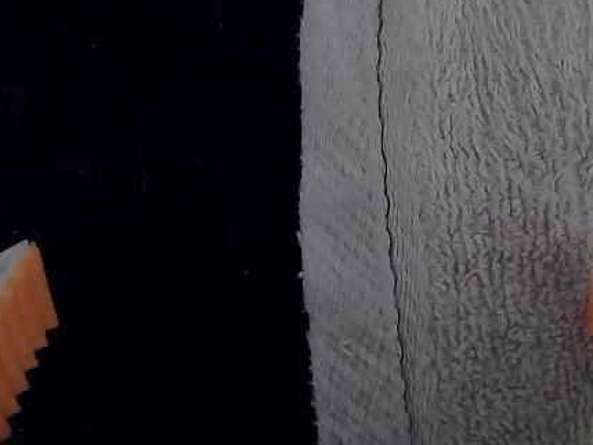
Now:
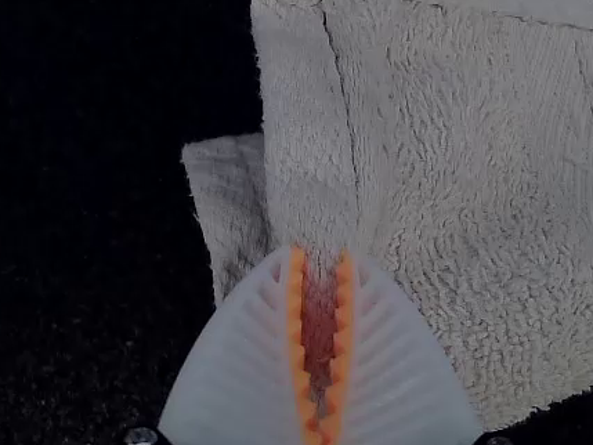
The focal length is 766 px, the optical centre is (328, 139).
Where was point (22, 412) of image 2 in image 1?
out of view
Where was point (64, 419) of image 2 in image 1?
out of view
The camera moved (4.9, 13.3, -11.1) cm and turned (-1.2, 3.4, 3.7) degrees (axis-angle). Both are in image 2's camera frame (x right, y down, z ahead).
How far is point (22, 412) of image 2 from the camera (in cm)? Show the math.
Same point in image 1: out of view, so can't triangulate
Depth by eye ≈ 18.3 cm
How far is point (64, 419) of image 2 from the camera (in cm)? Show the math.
Same point in image 1: out of view, so can't triangulate
Depth by eye ≈ 18.3 cm
